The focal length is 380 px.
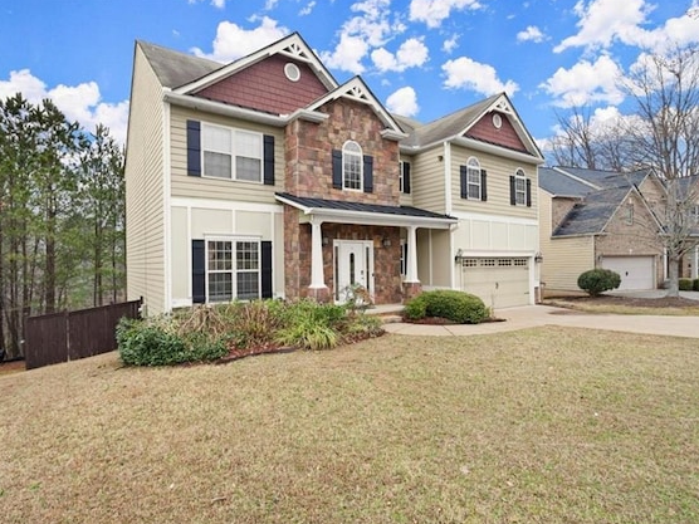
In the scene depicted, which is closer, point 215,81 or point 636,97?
point 215,81

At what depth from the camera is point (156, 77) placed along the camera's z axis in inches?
403

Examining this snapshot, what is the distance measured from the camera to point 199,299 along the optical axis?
32.2 ft

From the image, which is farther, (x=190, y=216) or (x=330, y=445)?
(x=190, y=216)

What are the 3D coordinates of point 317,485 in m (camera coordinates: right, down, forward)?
(-0.27, 1.87, 3.19)

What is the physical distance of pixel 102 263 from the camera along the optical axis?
2016cm

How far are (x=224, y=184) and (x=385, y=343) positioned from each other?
20.2 ft

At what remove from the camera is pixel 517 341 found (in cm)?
857

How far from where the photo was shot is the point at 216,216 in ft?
33.8

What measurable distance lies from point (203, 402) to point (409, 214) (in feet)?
30.4

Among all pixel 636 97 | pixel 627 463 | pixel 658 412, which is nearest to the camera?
pixel 627 463

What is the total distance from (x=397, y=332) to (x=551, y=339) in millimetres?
3397

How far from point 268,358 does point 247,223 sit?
4958mm

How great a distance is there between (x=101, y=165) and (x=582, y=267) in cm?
2617

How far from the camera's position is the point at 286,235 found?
1133 centimetres

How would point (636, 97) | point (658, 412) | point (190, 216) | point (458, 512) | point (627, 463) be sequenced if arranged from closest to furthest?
1. point (458, 512)
2. point (627, 463)
3. point (658, 412)
4. point (190, 216)
5. point (636, 97)

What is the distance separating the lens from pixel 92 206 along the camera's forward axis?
19.6m

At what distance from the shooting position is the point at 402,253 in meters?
14.4

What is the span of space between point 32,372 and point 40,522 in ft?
23.3

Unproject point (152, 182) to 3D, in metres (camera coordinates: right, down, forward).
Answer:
(-5.83, -2.34, 11.08)

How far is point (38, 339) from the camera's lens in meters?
9.87

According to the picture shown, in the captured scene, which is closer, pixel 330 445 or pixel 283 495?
pixel 283 495

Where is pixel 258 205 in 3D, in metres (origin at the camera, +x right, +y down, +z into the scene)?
(-2.66, -1.65, 11.03)
